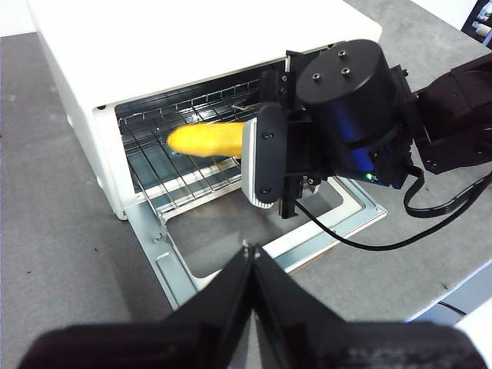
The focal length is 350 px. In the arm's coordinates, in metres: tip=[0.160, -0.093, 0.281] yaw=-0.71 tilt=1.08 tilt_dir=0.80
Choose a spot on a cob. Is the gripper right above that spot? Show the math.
Cob: at (206, 140)
Spot straight below the gripper: below the picture
Offset right in the picture ~ -0.034 m
Offset up in the picture ~ 0.207 m
Picture right, in the arm's axes = (cos(yaw), sin(yaw)) = (cos(-0.71), sin(-0.71)) = (0.758, -0.652)
Picture up, in the arm's axes = (-sin(yaw), cos(yaw)) = (0.652, 0.758)
Move = offset right * picture right + offset up * picture up = -0.034 * (0.758, -0.652) + 0.207 * (0.652, 0.758) = (0.109, 0.179) m
New position = tip + move = (0.160, -0.093) + (0.109, 0.179) = (0.269, 0.086) m
Distance to move = sqrt(0.109**2 + 0.179**2) = 0.210 m
Lined up (within 0.02 m)? 0.210 >= 0.02, so no
